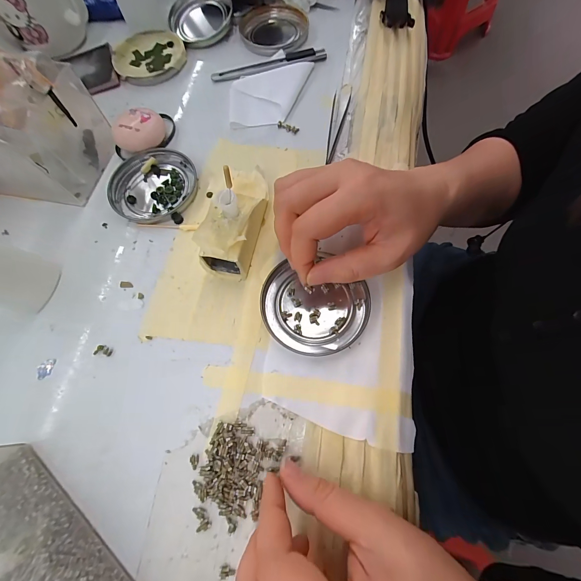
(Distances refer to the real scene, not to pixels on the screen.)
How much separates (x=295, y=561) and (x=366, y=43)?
0.444 metres

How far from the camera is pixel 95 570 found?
160 mm

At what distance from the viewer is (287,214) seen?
0.608 ft

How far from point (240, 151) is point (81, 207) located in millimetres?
157

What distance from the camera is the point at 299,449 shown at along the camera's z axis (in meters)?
0.191

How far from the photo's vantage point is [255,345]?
0.215m

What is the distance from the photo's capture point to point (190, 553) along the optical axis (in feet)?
0.571

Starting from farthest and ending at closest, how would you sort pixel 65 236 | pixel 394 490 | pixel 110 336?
pixel 65 236, pixel 110 336, pixel 394 490

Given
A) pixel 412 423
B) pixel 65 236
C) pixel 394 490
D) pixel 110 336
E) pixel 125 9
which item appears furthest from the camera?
pixel 125 9

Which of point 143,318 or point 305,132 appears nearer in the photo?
point 143,318

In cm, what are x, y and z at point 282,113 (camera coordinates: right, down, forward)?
(-0.8, -17.6, 29.0)

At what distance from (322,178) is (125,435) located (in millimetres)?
216

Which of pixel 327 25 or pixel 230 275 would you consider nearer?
pixel 230 275

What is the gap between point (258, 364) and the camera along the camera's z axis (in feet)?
0.692

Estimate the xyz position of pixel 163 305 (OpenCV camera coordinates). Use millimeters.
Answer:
(-101, 12, 231)

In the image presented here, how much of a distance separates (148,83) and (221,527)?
1.366 feet

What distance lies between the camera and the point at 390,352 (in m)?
0.210

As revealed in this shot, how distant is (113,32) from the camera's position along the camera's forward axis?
36.7cm

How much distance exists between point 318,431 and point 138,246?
20.8 centimetres

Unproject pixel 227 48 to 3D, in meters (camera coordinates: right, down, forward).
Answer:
(-0.073, -0.280, 0.336)

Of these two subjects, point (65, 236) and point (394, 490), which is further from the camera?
point (65, 236)

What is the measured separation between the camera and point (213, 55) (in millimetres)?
335
